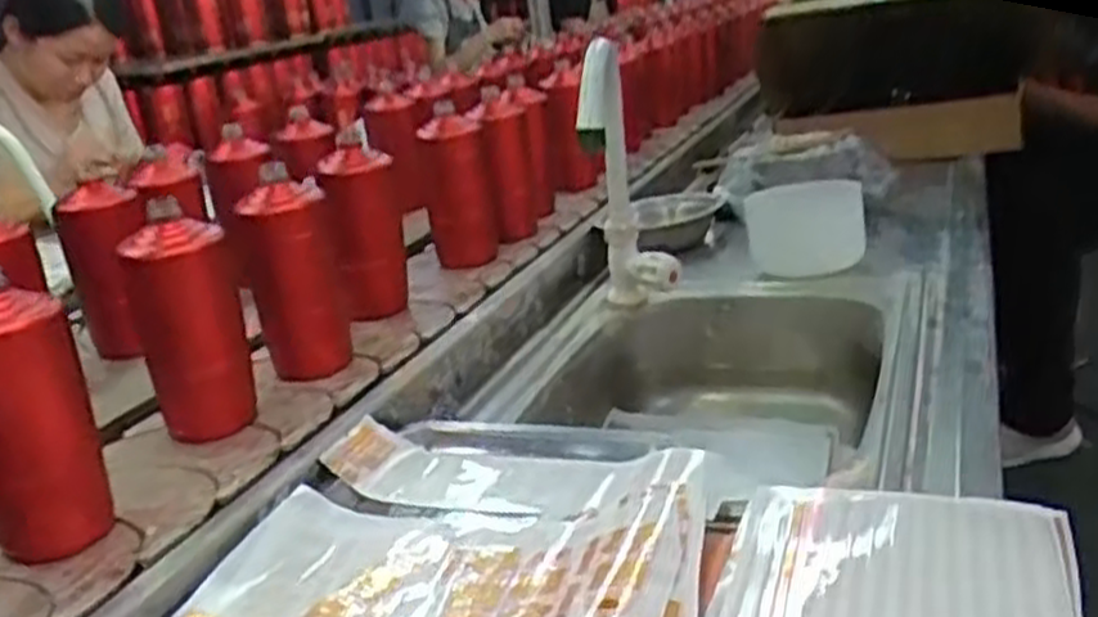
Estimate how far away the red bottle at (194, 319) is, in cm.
80.4
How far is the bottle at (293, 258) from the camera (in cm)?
88.9
